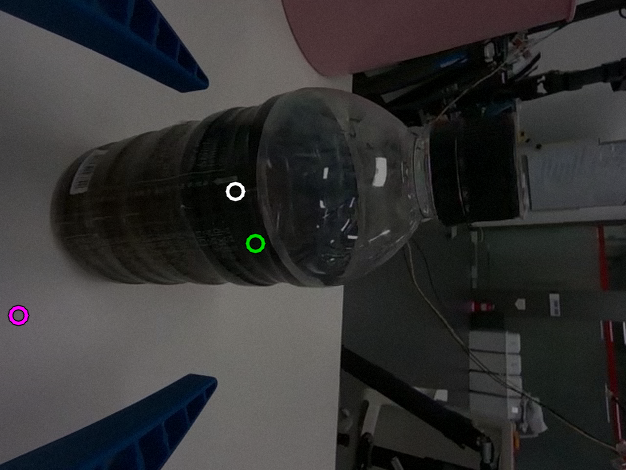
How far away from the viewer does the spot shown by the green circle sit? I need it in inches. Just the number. 4.6
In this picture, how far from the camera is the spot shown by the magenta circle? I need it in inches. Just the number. 6.2
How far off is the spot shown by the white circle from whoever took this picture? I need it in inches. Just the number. 4.5
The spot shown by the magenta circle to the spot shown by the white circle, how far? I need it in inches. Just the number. 4.6
